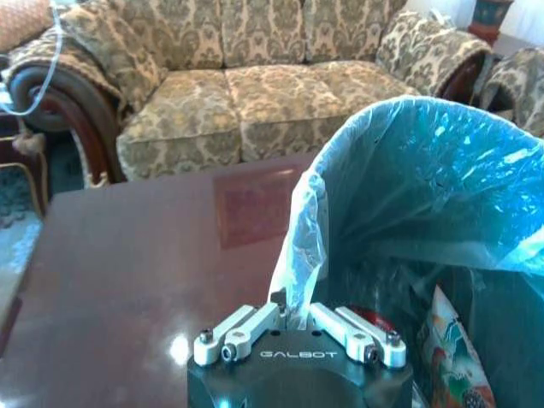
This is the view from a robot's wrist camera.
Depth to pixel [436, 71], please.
Around 1.48 m
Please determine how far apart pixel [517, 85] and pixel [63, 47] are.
Around 2.02 m
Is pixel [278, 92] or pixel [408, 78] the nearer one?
Pixel [278, 92]
